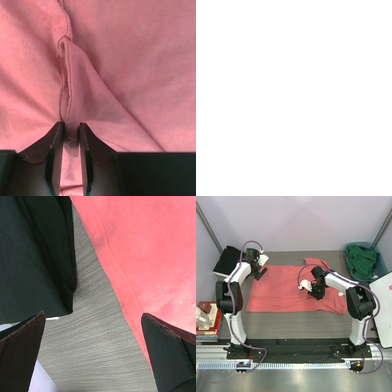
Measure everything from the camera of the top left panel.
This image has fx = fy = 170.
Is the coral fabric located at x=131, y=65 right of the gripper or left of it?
Right.

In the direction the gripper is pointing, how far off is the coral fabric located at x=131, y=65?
Approx. 3.0 cm.

